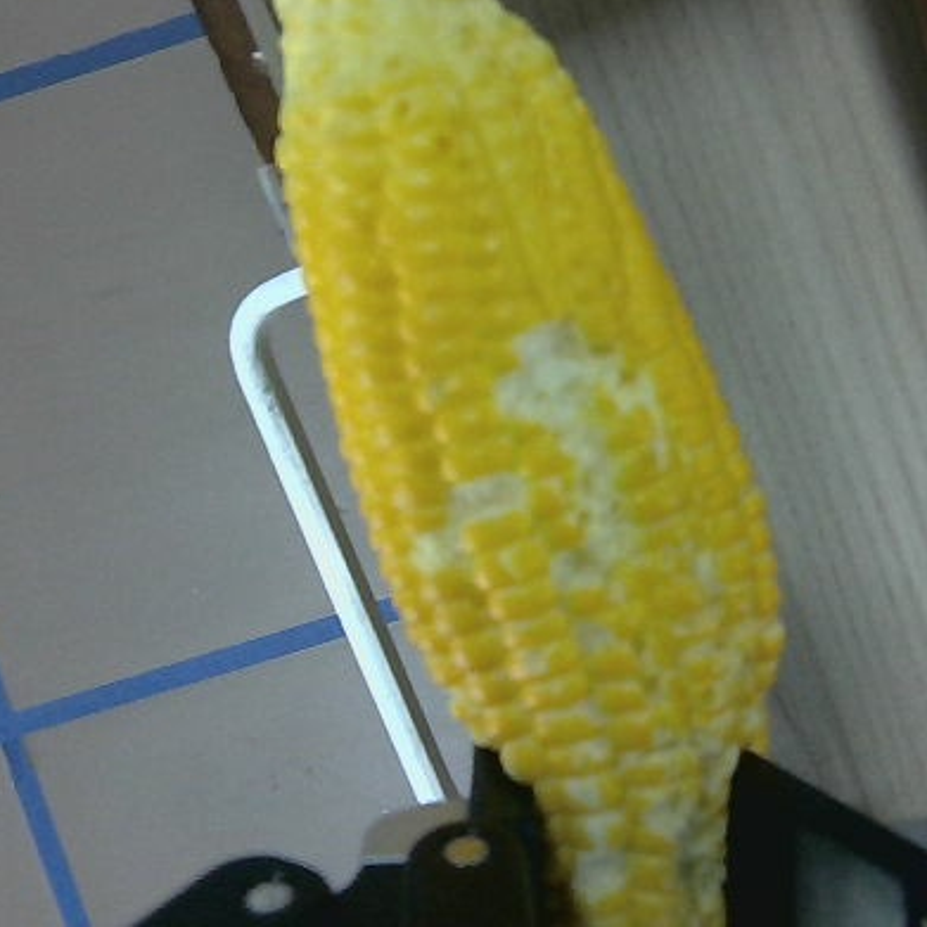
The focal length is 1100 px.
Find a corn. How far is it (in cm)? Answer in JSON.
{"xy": [536, 548], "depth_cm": 12.1}
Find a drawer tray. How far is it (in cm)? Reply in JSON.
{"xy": [892, 408], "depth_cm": 31.2}
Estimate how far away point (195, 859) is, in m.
0.452
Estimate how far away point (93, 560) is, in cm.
44.0
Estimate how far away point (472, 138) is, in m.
0.126
